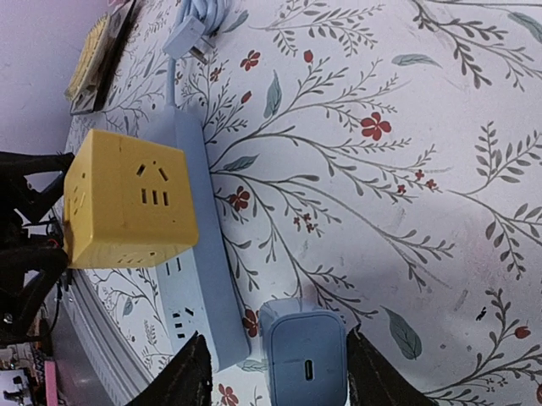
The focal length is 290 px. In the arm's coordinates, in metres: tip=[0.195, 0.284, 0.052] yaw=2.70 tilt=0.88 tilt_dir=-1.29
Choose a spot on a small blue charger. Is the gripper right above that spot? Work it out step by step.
Small blue charger: at (306, 359)
Where the gripper would land: (276, 349)
Offset right in the image ≈ 0.011 m
Offset up in the image ≈ -0.002 m
Image right, in the arm's axes = (cos(yaw), sin(yaw)) = (cos(2.70), sin(2.70)) = (-0.904, 0.427)
Image up, in the arm's axes = (-sin(yaw), cos(yaw)) = (-0.427, -0.904)
Move = offset right · image right + offset up · image up = 0.011 · (-0.904, 0.427) + (-0.002) · (-0.427, -0.904) = (-0.009, 0.007) m
Goal = tip + move = (0.195, 0.284) + (-0.009, 0.007) = (0.186, 0.291) m
Length of the move = √((-0.009)² + 0.007²) = 0.011 m
Lined up (within 0.02 m)? 0.011 < 0.02, so yes
